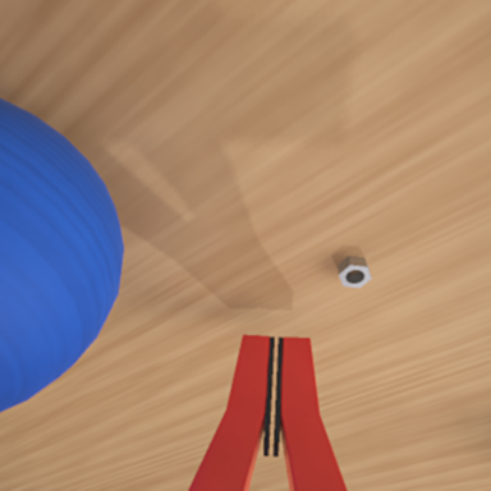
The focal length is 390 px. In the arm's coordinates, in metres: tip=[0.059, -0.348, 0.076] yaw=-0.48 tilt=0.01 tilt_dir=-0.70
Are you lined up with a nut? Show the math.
Nut: pixel (357, 276)
Where the gripper would land: (277, 318)
Gap right in the image ≈ 0.027 m
Gap up in the image ≈ 0.025 m
Image right, in the arm's axes = (cos(yaw), sin(yaw)) = (cos(-0.48), sin(-0.48)) = (0.887, -0.462)
Image up, in the arm's axes = (-sin(yaw), cos(yaw)) = (0.462, 0.887)
Move = gap right · image right + gap up · image up = 0.027 · (0.887, -0.462) + 0.025 · (0.462, 0.887) = (0.035, 0.010) m
Goal = tip + move = (0.059, -0.348) + (0.035, 0.010) = (0.094, -0.338) m
Distance to move = √(0.035² + 0.010²) = 0.036 m
Lined up (within 0.02 m)? 0.036 ≥ 0.02, so no
